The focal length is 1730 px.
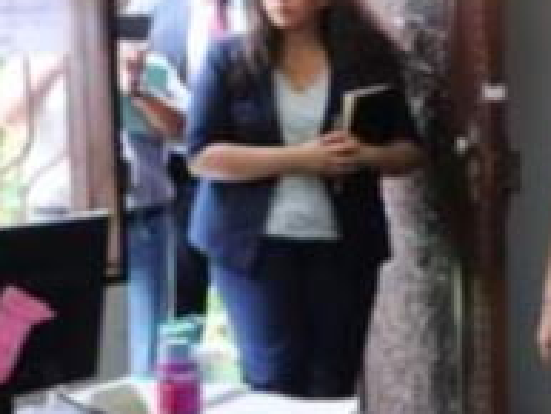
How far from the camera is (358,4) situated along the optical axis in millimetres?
3820

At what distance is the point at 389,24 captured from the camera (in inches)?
169

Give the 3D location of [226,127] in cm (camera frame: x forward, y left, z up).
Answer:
(378, 11, 17)

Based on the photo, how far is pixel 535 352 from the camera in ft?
14.9

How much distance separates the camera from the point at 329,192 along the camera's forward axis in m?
3.75

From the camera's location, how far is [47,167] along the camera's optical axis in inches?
144

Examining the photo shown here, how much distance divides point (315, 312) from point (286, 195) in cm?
27

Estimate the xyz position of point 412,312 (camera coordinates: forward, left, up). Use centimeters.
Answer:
(431, -34, -26)

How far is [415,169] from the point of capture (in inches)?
154

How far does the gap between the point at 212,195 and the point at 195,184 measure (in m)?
0.34

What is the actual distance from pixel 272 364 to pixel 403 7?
101cm

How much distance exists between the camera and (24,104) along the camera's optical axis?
11.8ft

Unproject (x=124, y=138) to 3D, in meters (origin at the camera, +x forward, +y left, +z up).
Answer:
(4.09, 0.36, 0.16)

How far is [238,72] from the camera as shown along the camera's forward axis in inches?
149

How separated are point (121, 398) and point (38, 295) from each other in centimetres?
44

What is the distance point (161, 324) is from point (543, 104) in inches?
44.6

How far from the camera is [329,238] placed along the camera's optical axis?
376cm

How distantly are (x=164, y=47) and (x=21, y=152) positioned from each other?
81cm
